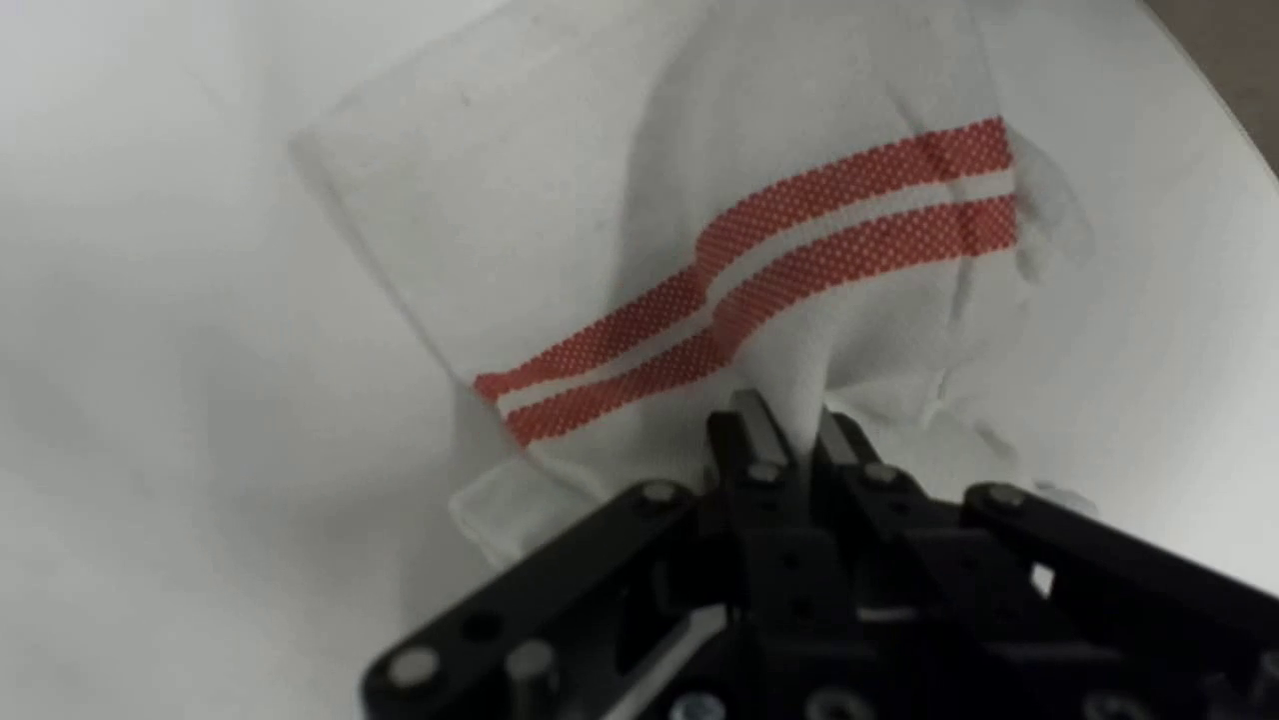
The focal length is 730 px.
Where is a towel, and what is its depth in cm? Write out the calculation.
Position in the image: (685, 201)
Opposite edges: (396, 298), (1074, 199)
Size in pixels = √((1074 − 396)² + (298 − 199)²) = 685 px
Actual size ≈ 17.0 cm
Distance = focal length × actual size ÷ size in pixels = 730 × 17.0 ÷ 685 = 18.1 cm
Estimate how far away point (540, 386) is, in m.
0.181
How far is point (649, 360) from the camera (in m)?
0.181
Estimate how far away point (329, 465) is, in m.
0.177
